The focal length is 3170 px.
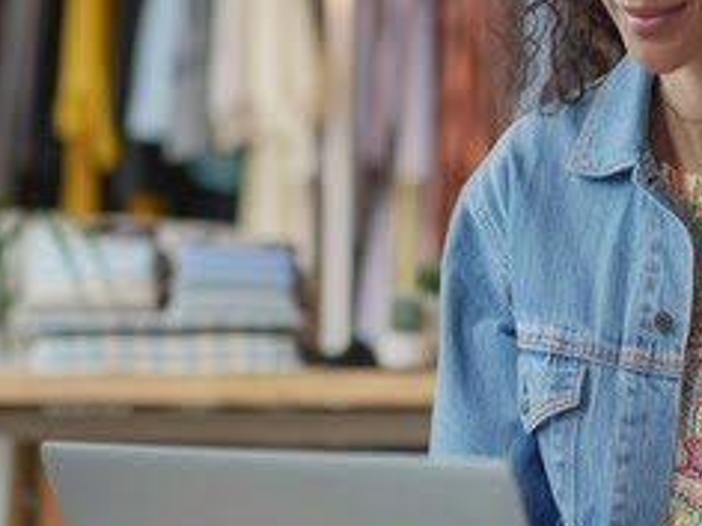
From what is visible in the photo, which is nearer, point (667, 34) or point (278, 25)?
point (667, 34)

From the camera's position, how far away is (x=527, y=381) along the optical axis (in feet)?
6.71

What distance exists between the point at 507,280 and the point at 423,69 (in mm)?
4910

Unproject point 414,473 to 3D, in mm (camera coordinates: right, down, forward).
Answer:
(29, 97, 1453)

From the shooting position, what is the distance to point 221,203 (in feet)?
23.7

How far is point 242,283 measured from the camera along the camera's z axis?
4.56 m

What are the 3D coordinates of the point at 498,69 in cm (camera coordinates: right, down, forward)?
(32, -43, 698)

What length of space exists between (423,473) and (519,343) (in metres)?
0.62

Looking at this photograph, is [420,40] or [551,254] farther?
[420,40]

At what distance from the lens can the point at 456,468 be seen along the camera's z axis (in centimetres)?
144

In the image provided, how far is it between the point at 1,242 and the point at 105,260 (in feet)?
3.66

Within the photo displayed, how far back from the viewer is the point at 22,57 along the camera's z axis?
708 cm

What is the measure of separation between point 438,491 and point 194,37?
564 cm

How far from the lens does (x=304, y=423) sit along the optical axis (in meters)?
4.33

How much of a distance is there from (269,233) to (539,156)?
501 centimetres

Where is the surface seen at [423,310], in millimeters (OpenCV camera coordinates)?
(108, 70, 4678)

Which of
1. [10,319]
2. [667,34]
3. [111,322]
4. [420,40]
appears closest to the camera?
[667,34]

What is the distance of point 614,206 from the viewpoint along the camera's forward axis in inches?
80.0

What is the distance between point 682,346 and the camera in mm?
1975

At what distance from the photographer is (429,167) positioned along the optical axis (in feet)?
22.9

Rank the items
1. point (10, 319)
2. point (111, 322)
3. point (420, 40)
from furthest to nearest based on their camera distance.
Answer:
point (420, 40) → point (10, 319) → point (111, 322)

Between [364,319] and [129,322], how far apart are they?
2586mm

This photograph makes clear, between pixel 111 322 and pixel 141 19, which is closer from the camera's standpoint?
pixel 111 322
